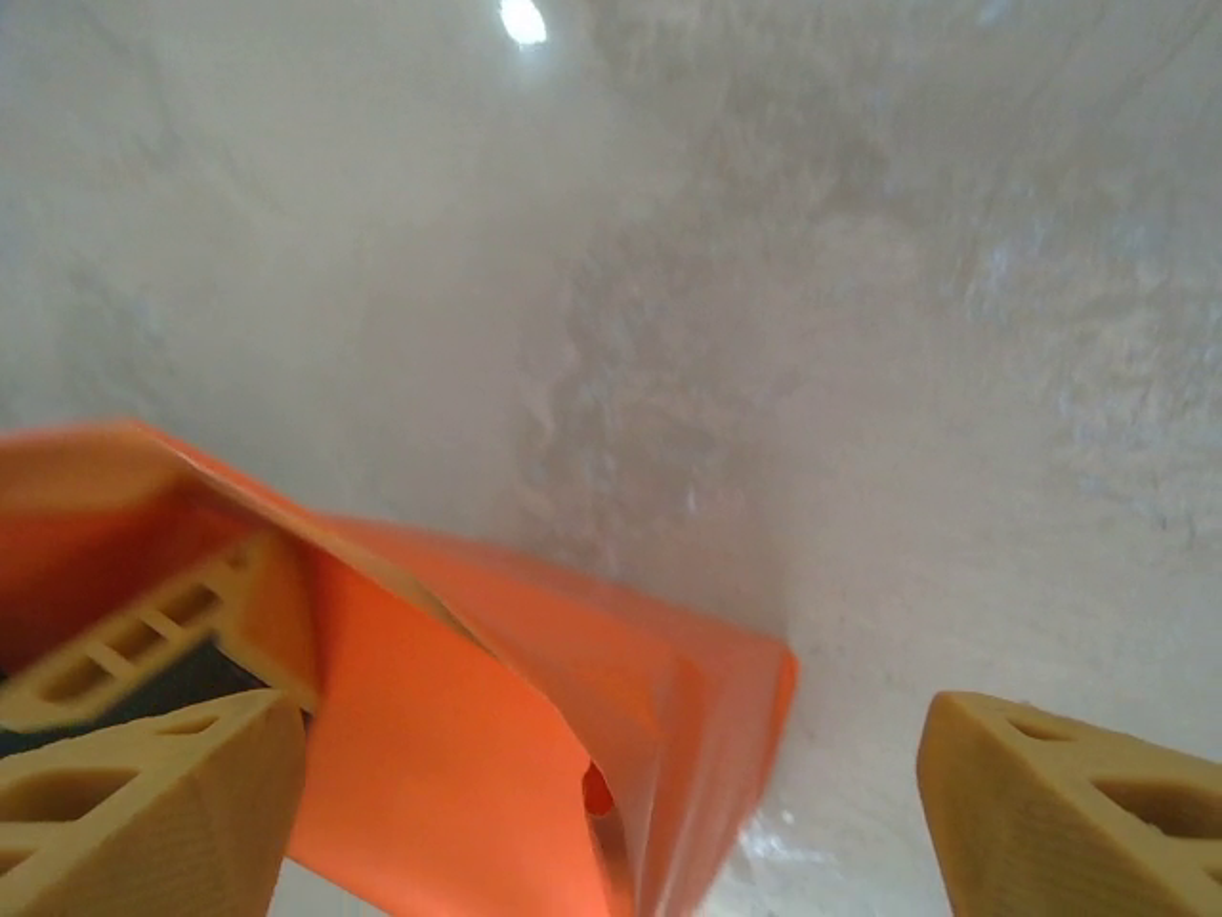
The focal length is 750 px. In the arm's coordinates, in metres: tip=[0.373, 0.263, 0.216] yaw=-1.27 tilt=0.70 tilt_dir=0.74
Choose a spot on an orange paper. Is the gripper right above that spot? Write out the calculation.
Orange paper: at (541, 740)
Spot straight below the gripper: (799, 624)
Error right in the picture ≈ -0.034 m
Error up in the picture ≈ -0.014 m
Picture right, in the arm's axes = (cos(yaw), sin(yaw)) = (cos(-1.27), sin(-1.27)) = (0.296, -0.955)
Picture up, in the arm's axes = (-sin(yaw), cos(yaw)) = (0.955, 0.296)
Move = error right × picture right + error up × picture up = -0.034 × (0.296, -0.955) + (-0.014) × (0.955, 0.296) = (-0.023, 0.028) m
Target = tip + move = (0.373, 0.263) + (-0.023, 0.028) = (0.350, 0.291) m
Distance to move = √((-0.023)² + 0.028²) = 0.036 m
Lined up (within 0.02 m)? 0.036 ≥ 0.02, so no
